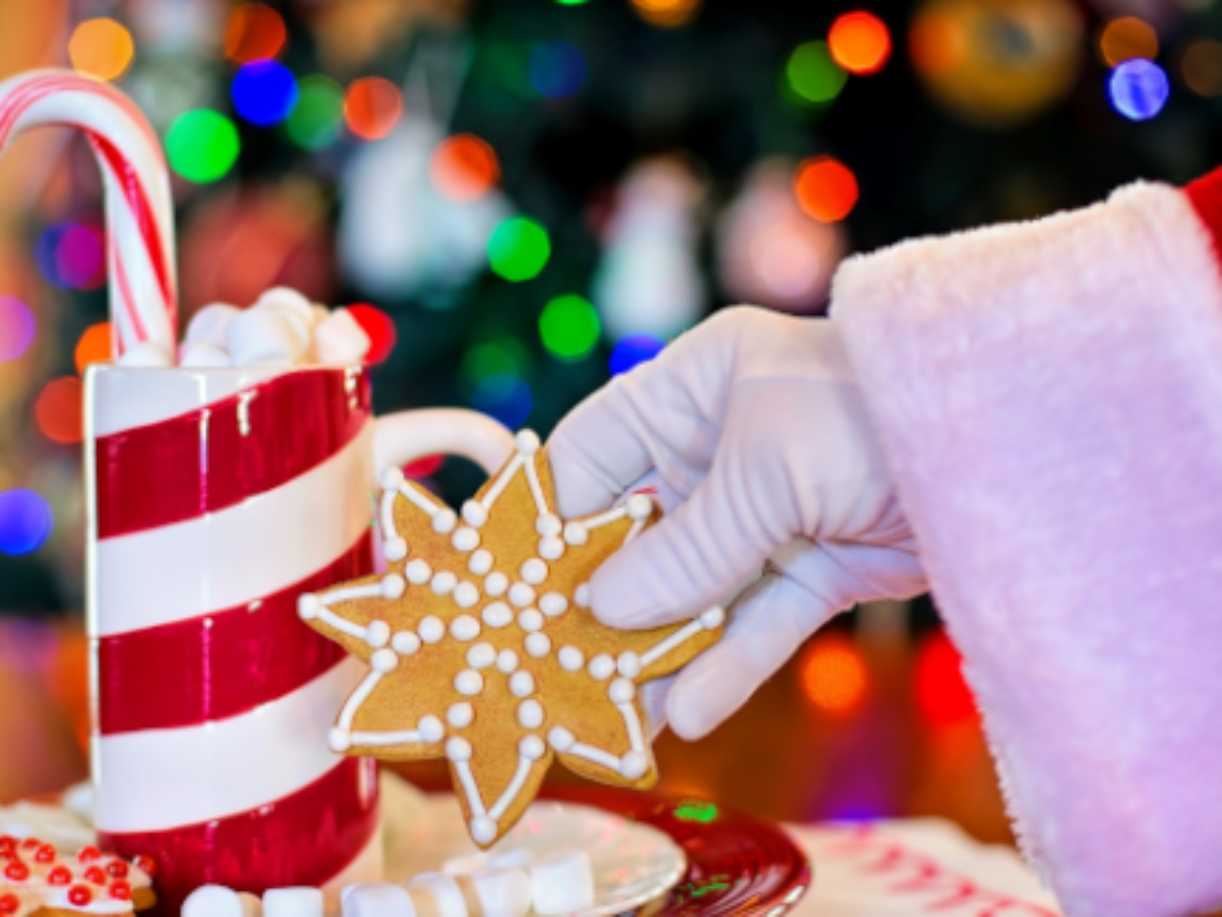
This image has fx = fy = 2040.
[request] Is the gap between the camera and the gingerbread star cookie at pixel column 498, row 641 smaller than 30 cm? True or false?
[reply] False.
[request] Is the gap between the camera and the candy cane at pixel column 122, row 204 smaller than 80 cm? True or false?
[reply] True.
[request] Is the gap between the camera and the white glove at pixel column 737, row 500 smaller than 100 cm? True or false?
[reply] True.
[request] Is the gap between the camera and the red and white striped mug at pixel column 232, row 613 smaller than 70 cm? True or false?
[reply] True.
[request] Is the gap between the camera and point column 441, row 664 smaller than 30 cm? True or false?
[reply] False.
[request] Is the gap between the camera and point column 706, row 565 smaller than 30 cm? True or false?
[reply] False.
